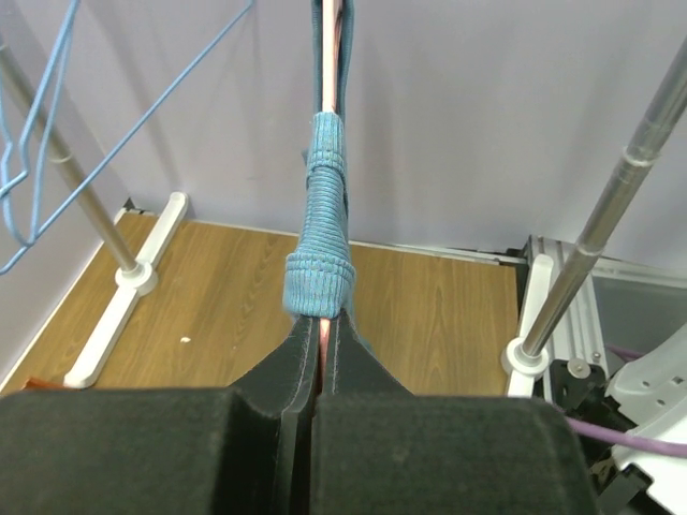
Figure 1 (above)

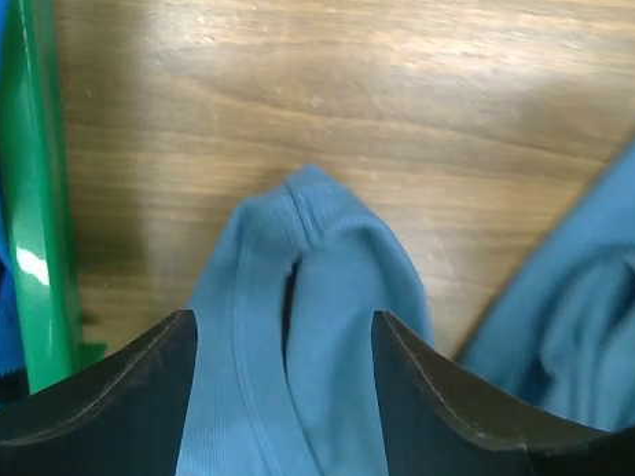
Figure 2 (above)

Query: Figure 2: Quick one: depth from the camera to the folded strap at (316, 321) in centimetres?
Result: 19.4
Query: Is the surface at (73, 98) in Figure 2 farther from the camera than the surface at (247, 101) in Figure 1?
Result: nope
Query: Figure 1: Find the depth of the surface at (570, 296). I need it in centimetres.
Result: 44.1
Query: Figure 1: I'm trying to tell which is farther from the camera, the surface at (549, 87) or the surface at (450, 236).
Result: surface at (450, 236)
